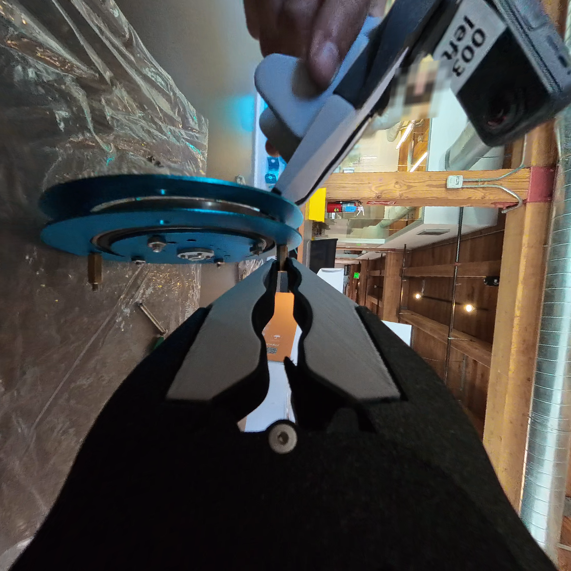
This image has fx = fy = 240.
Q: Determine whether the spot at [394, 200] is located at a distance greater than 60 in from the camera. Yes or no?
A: yes
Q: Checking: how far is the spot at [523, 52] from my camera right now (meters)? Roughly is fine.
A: 0.13
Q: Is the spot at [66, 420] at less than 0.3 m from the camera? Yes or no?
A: yes
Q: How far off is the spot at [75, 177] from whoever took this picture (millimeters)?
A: 126
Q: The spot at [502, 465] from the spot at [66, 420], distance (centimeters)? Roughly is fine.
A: 370
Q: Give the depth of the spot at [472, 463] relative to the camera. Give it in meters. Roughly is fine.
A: 0.05
